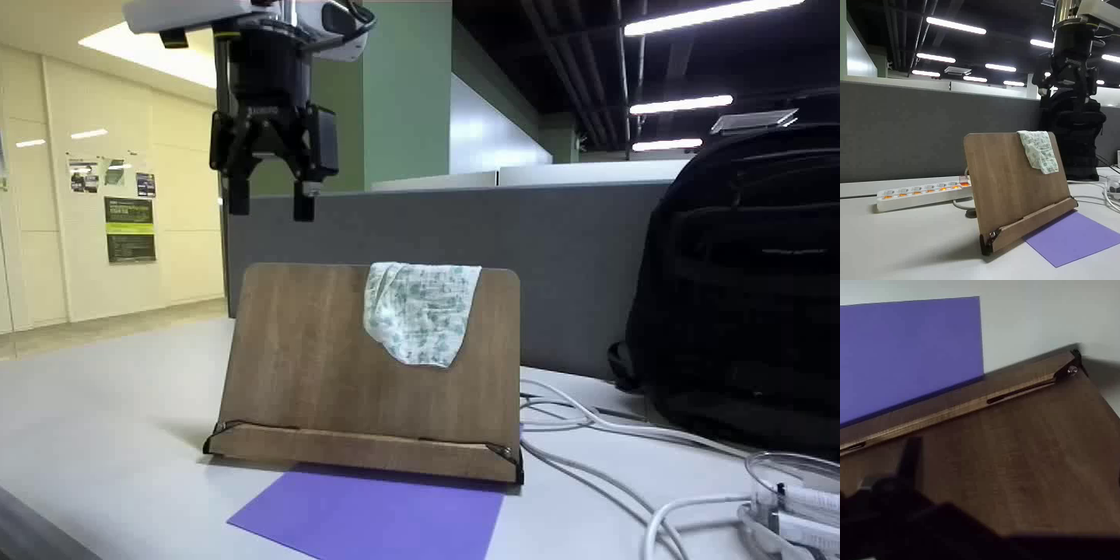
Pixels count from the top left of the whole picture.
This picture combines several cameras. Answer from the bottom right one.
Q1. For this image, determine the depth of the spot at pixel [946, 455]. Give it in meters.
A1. 0.409 m

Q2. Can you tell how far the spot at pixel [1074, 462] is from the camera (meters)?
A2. 0.368 m

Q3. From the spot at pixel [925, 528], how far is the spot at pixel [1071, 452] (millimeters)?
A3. 307 mm

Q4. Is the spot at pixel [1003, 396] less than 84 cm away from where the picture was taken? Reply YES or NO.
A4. YES

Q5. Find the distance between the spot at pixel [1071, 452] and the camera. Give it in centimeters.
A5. 37.8 cm

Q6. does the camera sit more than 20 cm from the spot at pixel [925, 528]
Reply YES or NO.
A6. NO

